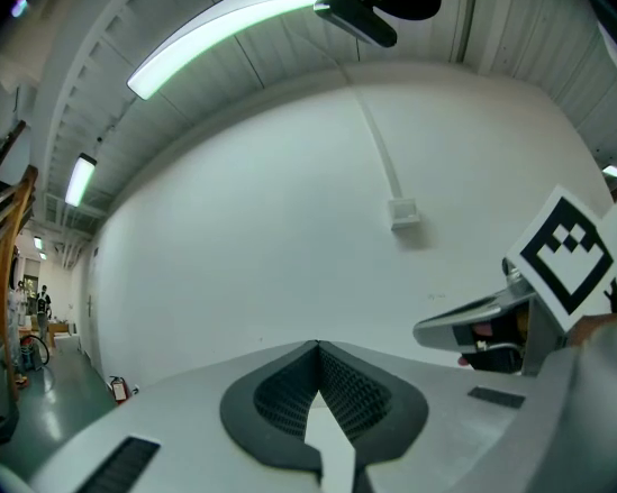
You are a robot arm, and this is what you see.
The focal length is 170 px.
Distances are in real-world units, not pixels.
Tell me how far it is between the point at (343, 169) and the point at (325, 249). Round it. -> ~32 cm
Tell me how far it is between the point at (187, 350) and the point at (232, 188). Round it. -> ~80 cm
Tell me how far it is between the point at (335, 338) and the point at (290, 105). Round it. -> ~116 cm
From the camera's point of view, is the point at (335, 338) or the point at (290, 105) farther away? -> the point at (290, 105)
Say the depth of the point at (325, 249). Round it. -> ~55 cm
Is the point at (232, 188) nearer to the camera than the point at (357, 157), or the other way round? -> the point at (357, 157)
